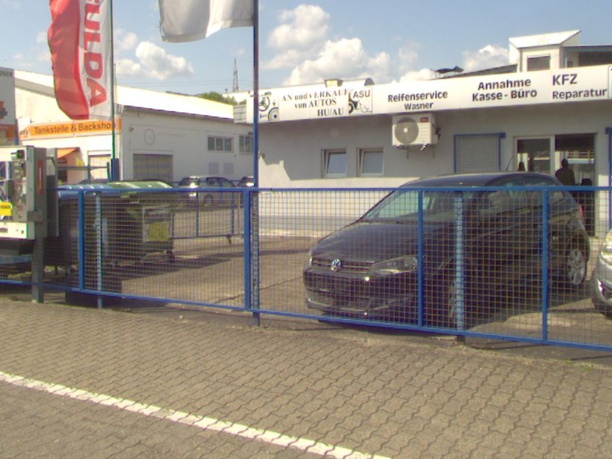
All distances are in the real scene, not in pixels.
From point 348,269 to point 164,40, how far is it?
9.36ft

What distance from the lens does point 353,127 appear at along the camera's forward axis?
15954 mm

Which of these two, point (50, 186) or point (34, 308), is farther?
point (50, 186)

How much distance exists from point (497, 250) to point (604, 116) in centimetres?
957

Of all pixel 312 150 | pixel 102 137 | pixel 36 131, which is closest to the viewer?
pixel 312 150

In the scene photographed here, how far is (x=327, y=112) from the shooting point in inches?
609

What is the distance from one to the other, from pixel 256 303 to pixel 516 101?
857 centimetres

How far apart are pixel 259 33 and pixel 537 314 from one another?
385cm

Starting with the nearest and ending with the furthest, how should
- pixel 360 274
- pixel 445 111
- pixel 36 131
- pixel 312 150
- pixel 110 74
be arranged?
pixel 360 274 < pixel 110 74 < pixel 445 111 < pixel 312 150 < pixel 36 131

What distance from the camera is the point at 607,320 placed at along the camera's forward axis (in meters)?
6.61

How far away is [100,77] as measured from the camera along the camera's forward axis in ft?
41.1

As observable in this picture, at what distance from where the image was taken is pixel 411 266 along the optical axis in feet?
21.0

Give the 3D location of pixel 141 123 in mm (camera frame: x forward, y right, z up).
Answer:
(30552, -7674, 4776)

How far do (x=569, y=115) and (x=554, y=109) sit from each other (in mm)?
319

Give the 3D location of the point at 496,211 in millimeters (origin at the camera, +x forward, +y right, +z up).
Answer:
(5113, 1441, 136)

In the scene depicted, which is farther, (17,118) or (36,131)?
(36,131)

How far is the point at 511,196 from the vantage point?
16.9ft

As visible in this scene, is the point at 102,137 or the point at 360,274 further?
the point at 102,137

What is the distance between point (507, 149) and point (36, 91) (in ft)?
84.2

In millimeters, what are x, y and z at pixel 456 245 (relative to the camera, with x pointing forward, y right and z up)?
(5318, 1183, -113)

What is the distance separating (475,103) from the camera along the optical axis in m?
13.8

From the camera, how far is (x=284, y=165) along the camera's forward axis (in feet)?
55.3

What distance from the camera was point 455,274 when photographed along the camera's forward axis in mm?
6414
